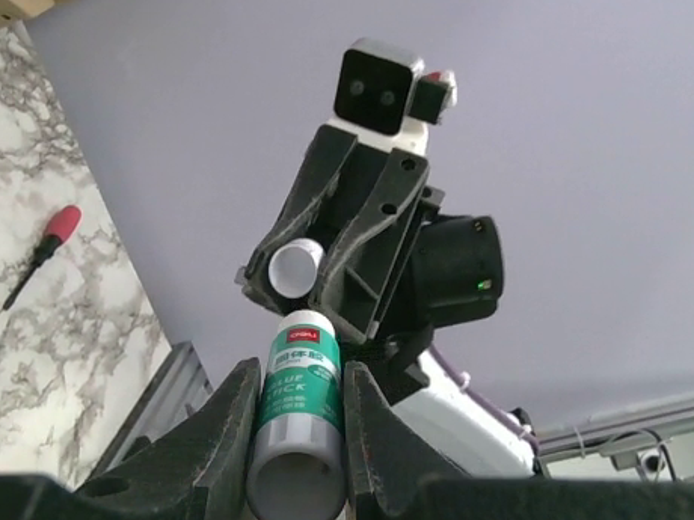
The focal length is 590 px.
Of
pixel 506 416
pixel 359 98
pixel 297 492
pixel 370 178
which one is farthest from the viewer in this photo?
pixel 506 416

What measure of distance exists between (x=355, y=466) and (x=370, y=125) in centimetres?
27.8

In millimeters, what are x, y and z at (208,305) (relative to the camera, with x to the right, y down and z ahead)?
(-198, 66, 842)

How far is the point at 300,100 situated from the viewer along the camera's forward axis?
29.20 inches

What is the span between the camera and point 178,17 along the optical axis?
2.345 ft

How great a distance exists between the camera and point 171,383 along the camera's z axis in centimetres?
78.1

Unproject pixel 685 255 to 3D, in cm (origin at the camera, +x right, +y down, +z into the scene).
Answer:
(44.3, -0.5, 78.2)

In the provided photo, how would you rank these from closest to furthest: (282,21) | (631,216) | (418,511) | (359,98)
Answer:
(418,511) < (359,98) < (282,21) < (631,216)

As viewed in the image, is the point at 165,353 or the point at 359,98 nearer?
the point at 359,98

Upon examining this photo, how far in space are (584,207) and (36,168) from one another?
0.651m

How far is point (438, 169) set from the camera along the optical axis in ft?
2.500

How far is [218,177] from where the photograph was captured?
0.778m

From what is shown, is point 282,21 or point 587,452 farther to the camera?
point 587,452

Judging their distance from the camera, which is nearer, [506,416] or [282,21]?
[506,416]

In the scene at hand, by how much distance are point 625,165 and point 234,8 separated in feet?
1.674

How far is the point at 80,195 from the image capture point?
699 mm

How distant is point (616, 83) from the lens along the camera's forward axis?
715 mm

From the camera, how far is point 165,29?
2.362 feet

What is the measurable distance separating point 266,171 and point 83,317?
29.0cm

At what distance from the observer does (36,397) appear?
52.3 cm

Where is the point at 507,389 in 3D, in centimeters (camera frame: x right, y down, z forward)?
(23.6, 19.2, 86.7)

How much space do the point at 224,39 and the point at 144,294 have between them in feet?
1.111

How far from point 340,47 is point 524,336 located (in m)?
0.459
